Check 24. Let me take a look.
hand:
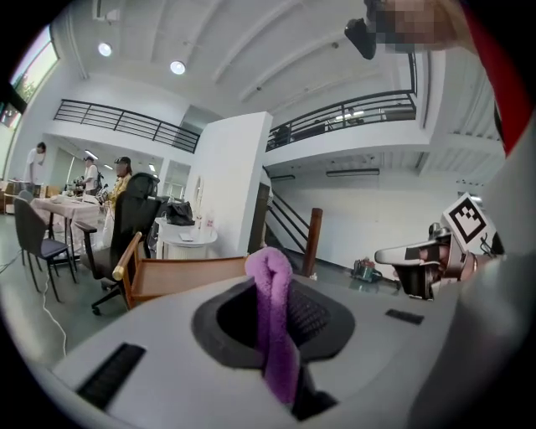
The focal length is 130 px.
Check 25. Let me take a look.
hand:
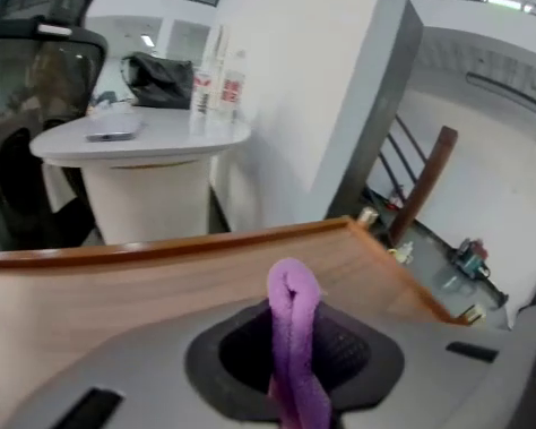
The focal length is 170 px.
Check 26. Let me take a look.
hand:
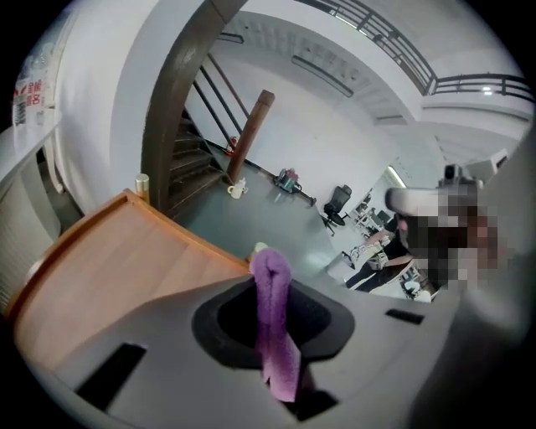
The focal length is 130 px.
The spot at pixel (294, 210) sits 2.14 m from the camera.
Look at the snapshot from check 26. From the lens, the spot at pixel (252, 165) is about 2.71 m away.
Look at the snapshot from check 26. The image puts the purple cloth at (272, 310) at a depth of 0.08 m.
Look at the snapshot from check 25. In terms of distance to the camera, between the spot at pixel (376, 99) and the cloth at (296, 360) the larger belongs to the spot at pixel (376, 99).
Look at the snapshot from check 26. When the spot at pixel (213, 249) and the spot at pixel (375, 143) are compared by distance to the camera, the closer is the spot at pixel (213, 249).
